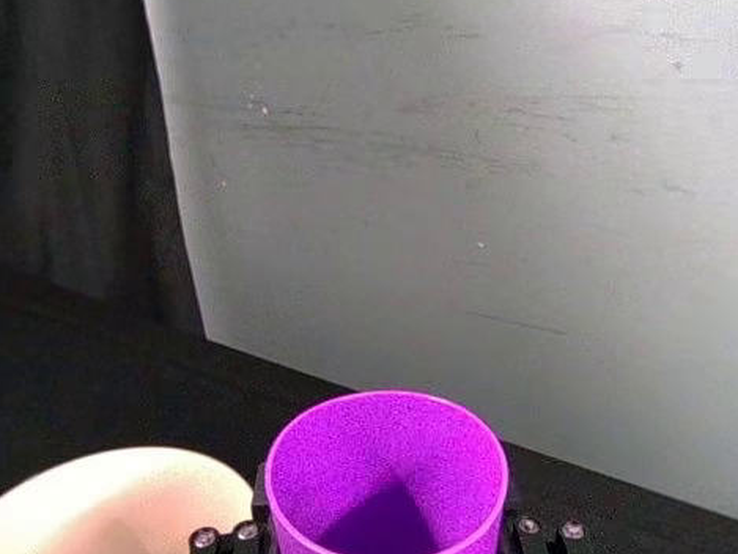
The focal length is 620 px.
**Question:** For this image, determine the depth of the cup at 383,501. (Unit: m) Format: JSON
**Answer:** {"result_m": 0.165}

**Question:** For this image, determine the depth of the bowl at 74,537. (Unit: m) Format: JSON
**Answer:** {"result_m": 0.307}

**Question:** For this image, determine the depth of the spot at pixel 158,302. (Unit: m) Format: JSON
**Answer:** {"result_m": 0.916}

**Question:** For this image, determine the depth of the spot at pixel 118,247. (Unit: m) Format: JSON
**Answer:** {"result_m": 0.914}

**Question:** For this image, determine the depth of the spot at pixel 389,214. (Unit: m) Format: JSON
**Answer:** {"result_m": 0.797}

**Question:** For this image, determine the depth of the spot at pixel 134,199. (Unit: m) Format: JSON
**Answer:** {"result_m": 0.881}

